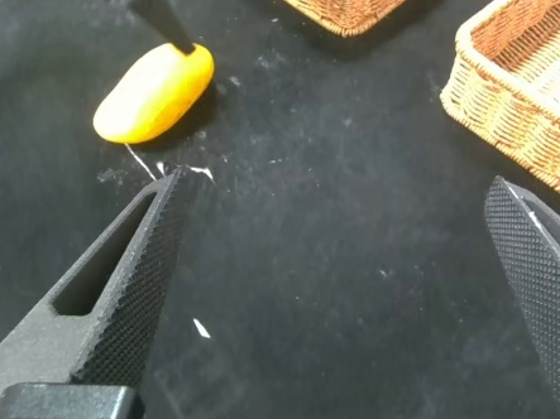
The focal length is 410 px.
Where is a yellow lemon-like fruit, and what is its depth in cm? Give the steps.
Pixel: (163, 83)
Endpoints: (111, 140), (198, 45)
Size in pixels = sqrt((198 - 111)^2 + (140 - 45)^2) = 129 px
Actual size: about 11.0 cm
Depth = focal length * actual size / size in pixels = 410 * 11.0 / 129 = 35.0 cm
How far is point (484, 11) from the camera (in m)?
0.31
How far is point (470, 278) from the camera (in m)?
0.29
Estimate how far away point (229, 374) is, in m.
0.28
